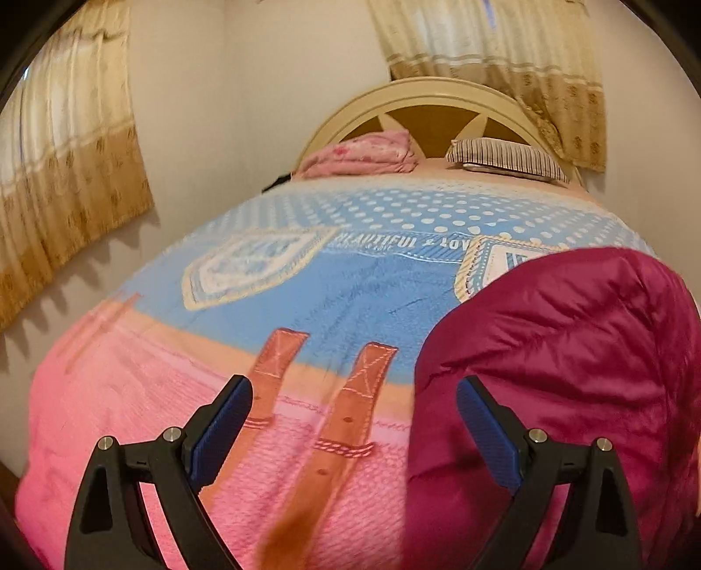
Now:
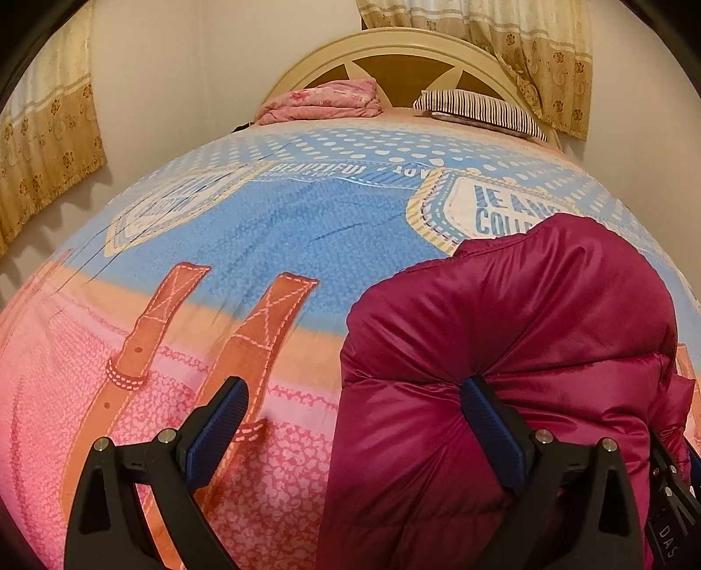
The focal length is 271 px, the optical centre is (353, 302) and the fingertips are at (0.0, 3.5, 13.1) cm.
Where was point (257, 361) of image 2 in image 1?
[363, 405]
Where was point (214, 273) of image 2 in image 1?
[313, 339]
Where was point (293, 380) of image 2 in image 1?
[389, 416]
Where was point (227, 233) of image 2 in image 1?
[315, 304]
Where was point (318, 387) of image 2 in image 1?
[406, 419]
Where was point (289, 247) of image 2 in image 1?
[370, 320]
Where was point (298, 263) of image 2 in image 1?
[380, 334]
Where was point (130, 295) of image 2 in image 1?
[233, 351]
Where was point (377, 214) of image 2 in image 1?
[433, 290]
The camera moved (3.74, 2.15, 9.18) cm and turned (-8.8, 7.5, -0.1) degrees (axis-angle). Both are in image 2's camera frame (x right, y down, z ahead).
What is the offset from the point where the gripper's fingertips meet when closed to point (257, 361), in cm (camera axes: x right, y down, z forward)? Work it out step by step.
In image 1: (363, 405)
Lens distortion: too large to triangulate
Estimated depth ≈ 16.0 cm
Right of the camera ≈ -6.0 cm
Down from the camera ≈ 3.7 cm
Offset = (right, down, depth) − fingertips = (-6.0, 3.7, 16.0) − (0.0, 3.5, 13.1) = (-6.0, 0.2, 2.9) cm
Between the fingers? no
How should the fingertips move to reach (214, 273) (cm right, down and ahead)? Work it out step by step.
In image 1: (313, 339)
Lens distortion: too large to triangulate
Estimated depth ≈ 22.0 cm
Right of the camera ≈ -12.4 cm
Down from the camera ≈ -2.6 cm
Offset = (right, down, depth) − fingertips = (-12.4, -2.6, 22.0) − (0.0, 3.5, 13.1) = (-12.4, -6.1, 8.9) cm
Between the fingers? no
